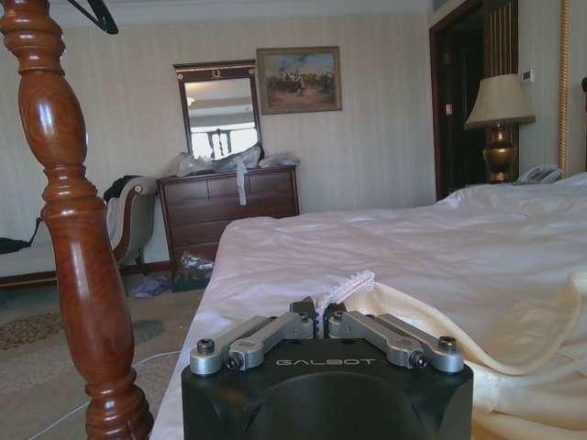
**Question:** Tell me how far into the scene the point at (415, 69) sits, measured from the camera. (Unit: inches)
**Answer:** 145.9

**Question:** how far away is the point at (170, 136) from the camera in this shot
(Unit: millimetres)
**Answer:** 3427

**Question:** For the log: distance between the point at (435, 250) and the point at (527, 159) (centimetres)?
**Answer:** 224.6

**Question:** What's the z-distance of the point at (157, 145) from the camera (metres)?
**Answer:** 3.421

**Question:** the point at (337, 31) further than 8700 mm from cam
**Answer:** No

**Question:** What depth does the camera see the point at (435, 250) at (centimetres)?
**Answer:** 86.9

